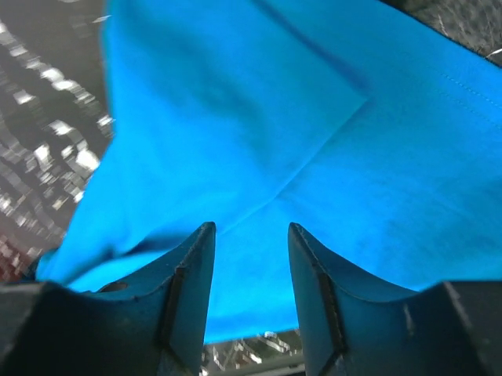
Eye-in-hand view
How much lateral travel brings the tool tip in line with the blue cloth at (332, 117)? (in m) Round it. 0.04 m right.
how far forward must the claw go to be level with the blue cloth at (332, 117)
(in m) Round it. 0.05 m.
